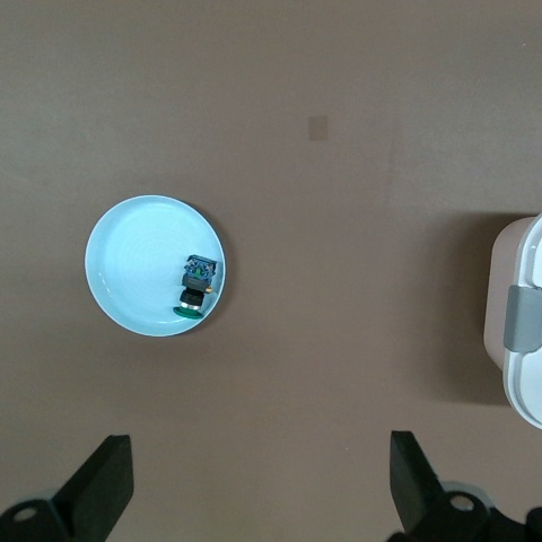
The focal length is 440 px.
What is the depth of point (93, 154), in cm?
56.6
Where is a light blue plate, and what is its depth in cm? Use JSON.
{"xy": [141, 243], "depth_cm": 57.6}
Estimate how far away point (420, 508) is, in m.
0.113
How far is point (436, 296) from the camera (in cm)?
57.0
